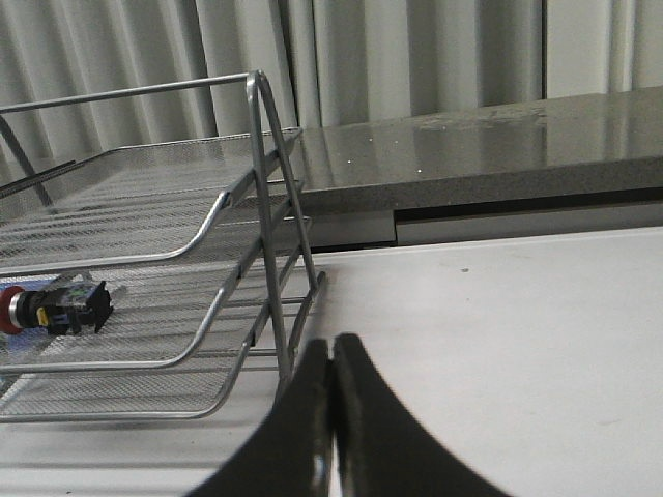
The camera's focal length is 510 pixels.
1. Judge whether point column 445, row 18 lies more than 210cm away from the camera. True or false?
False
2. What is the depth value of point column 300, row 99 (cm)?
Approximately 129.5cm
3. which of point column 180, row 172 and point column 659, row 27 does the camera see from farther away
Point column 659, row 27
4. Point column 318, row 104 and point column 142, row 434: which one is nearer to the camera?
Point column 142, row 434
5. What distance is there between point column 659, row 27 and point column 180, row 172 (cm)?
Approximately 108.9cm
6. Estimate depth: point column 495, row 441. Report lengths in cm.
Approximately 36.3cm
